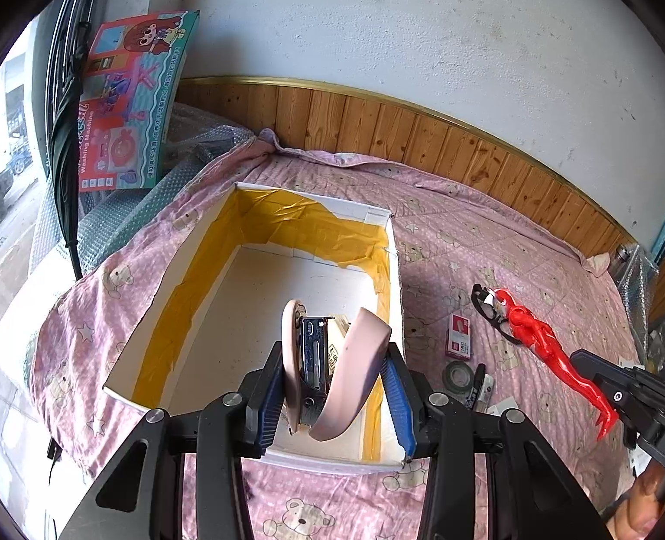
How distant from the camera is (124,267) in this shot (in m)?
0.31

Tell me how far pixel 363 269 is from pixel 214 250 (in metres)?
0.23

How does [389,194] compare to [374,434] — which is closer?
[374,434]

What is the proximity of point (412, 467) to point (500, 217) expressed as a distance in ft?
2.36

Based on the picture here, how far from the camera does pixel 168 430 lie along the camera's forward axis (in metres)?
0.06

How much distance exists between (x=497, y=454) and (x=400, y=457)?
0.11 metres

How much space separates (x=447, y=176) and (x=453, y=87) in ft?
0.85

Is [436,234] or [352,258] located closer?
[352,258]

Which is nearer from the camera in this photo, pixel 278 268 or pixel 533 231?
pixel 278 268

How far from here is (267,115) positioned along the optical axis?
2.120 feet

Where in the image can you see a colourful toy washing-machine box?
(131, 103)

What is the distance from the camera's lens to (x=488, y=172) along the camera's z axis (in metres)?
0.62

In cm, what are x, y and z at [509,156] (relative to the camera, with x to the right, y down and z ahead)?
(49.0, -32.1, 57.3)

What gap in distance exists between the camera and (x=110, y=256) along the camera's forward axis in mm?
327

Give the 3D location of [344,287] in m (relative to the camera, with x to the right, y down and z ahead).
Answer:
(0.018, 0.027, 0.401)

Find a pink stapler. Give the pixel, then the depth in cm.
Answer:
(357, 367), 9.7 cm

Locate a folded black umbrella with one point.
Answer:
(66, 160)

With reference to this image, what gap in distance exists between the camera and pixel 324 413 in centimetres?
9.4

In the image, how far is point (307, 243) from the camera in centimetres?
40.6

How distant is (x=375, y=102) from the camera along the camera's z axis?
57.8 centimetres
